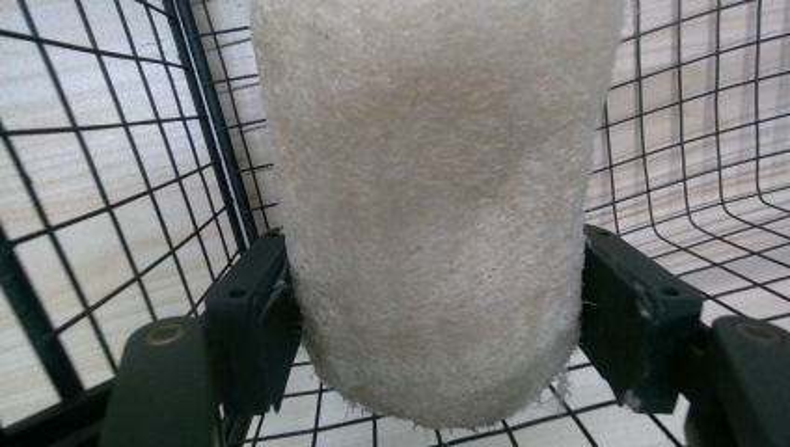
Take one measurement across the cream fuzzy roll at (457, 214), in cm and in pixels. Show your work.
Real span ≈ 4.8 cm
Endpoints: (282, 214), (582, 214)
Span in the image = 582 − 282 = 300 px
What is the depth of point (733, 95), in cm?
13.7
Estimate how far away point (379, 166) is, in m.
0.05
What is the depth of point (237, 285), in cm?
7.2
